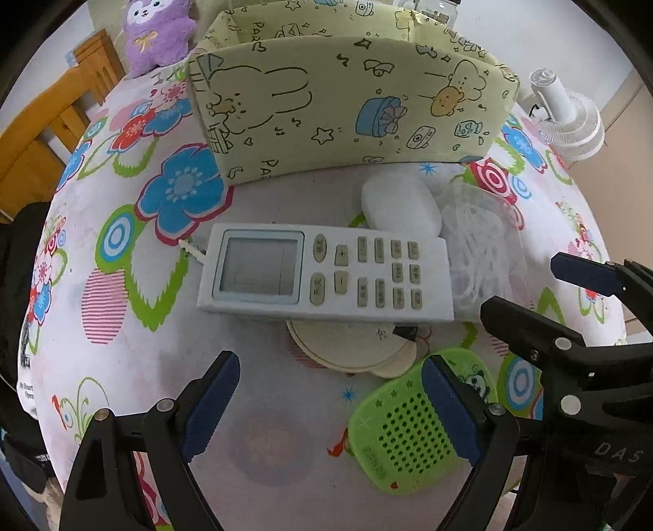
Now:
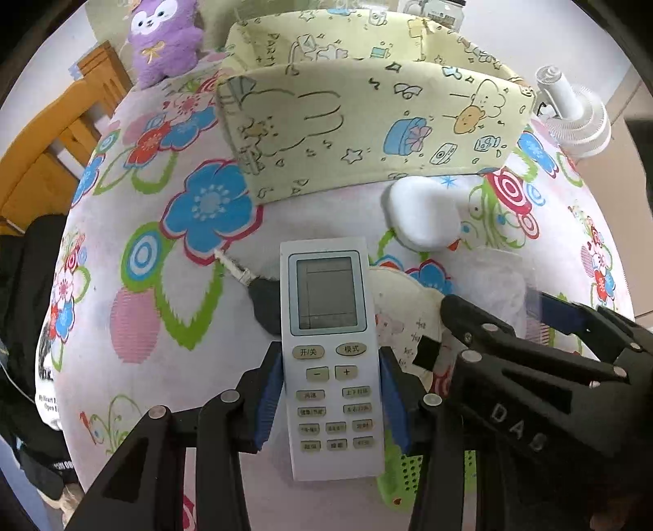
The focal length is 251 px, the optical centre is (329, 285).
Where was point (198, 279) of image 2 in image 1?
[165, 259]
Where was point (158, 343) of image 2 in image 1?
[124, 323]
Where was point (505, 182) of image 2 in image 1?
[489, 173]
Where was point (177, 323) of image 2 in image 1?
[143, 303]
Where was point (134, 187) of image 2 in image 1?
[115, 171]
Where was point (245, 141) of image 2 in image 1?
[214, 118]
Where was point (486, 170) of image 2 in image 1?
[468, 159]
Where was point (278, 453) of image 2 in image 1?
[236, 443]
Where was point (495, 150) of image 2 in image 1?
[477, 137]
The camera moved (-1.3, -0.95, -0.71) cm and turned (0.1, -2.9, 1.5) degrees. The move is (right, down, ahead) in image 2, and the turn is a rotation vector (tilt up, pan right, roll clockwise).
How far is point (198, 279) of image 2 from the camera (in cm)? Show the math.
In image 1: (165, 259)
Lens distortion: too large to triangulate
Depth by eye ≈ 14.8 cm
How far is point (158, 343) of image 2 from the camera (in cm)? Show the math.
In image 1: (124, 323)
Lens distortion: too large to triangulate
Depth by eye ≈ 13.5 cm
